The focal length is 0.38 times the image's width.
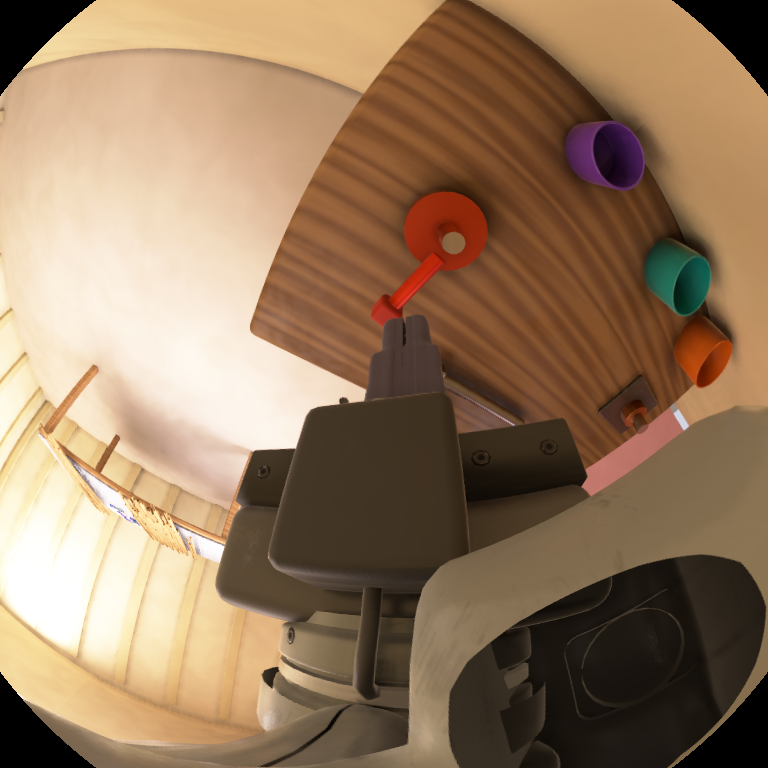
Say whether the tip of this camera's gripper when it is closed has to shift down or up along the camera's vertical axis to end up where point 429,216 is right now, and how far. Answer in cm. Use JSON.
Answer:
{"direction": "up", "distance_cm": 10.2}

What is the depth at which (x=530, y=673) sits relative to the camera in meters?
0.035

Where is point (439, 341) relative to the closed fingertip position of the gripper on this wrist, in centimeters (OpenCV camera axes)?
(4.5, -2.0, 14.2)

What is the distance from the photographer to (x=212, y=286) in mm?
1068

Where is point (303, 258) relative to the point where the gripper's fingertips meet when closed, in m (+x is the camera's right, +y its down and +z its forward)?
(-0.088, -0.091, 0.088)

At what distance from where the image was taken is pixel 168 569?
205.6cm

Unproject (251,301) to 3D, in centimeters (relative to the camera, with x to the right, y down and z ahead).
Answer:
(-57.0, -35.5, 112.1)

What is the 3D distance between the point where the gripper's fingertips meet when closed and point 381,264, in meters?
0.123

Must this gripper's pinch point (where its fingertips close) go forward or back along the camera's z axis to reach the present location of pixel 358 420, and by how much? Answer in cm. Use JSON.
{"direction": "back", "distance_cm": 10.1}

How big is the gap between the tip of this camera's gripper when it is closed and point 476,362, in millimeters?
181

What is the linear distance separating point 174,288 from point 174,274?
0.250 ft

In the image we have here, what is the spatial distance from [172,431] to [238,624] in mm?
2212

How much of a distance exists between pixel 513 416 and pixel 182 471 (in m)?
3.133

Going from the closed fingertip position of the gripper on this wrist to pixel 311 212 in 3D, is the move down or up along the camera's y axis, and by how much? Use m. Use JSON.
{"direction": "up", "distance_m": 0.123}

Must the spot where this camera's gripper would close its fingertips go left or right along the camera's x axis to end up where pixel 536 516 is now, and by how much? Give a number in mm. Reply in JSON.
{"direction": "right", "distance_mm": 18}

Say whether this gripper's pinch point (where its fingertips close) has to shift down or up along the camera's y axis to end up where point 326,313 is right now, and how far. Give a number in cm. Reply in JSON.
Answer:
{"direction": "up", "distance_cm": 4.6}

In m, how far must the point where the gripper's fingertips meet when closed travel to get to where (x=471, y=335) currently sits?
0.157

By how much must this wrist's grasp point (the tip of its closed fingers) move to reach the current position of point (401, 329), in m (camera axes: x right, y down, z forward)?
(-0.005, -0.001, -0.018)

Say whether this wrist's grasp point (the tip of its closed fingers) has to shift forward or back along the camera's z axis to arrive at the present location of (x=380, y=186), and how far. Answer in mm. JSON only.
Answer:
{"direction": "forward", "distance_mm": 42}

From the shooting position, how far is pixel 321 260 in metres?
0.245
